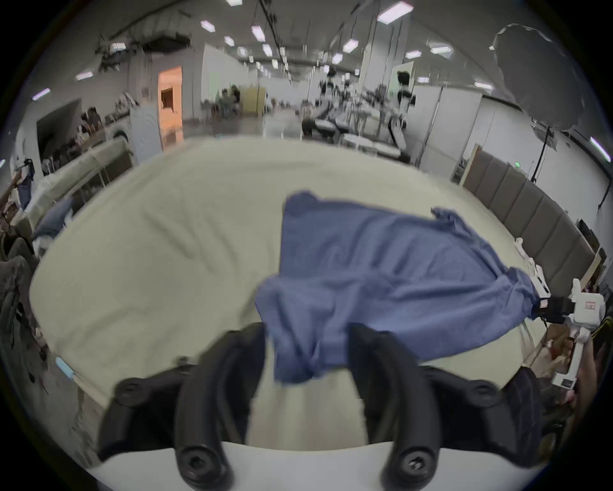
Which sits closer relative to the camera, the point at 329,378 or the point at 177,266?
the point at 329,378

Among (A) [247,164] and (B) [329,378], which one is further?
(A) [247,164]

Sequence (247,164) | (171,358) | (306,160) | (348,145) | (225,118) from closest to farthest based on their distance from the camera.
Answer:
(171,358) < (247,164) < (306,160) < (348,145) < (225,118)

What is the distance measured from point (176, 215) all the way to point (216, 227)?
111 millimetres

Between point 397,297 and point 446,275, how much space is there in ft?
0.493

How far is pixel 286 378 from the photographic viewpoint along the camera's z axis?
150 millimetres

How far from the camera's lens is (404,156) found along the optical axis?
2.203m

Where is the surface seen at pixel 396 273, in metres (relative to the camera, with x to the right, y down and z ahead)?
(0.142, 0.043, 0.263)

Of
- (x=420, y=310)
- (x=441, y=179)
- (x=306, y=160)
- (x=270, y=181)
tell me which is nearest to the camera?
(x=420, y=310)

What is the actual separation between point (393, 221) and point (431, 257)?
0.117 meters

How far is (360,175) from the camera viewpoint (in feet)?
1.960

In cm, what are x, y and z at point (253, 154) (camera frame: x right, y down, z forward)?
(-19.9, -34.6, 61.4)

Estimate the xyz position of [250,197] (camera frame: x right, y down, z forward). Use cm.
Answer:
(-12.4, -10.8, 38.1)

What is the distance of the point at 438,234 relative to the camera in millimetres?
379

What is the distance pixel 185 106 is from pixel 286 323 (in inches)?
311.09

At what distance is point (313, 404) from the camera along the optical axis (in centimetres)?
13.5

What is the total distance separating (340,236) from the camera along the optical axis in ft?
1.035

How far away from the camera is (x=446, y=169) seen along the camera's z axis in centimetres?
220.6

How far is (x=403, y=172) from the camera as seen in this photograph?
802mm

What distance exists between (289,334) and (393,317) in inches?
4.56

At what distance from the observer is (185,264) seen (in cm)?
23.0

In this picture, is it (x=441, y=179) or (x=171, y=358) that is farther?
(x=441, y=179)

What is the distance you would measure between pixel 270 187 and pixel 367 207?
241 millimetres
